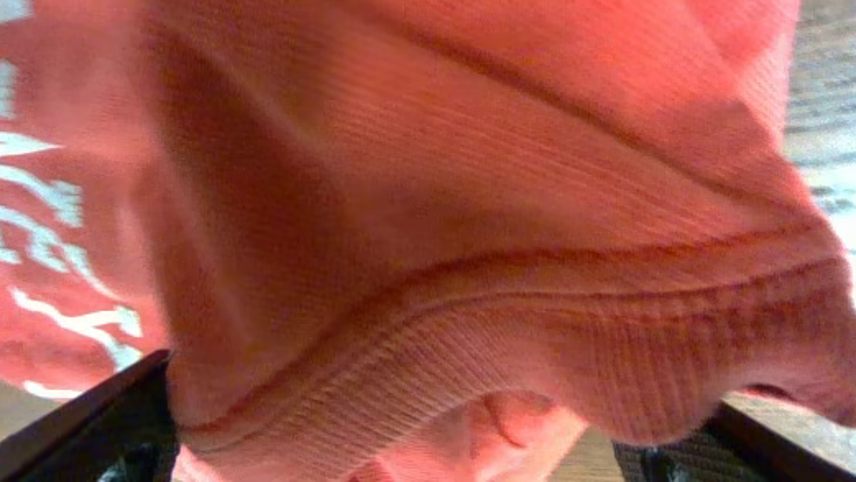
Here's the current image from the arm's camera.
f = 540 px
How would you describe where the T-shirt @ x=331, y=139 is, relative to the fingers, on all three gripper axes, in millimetres?
That's 9 mm left, 46 mm up and 1 mm back.
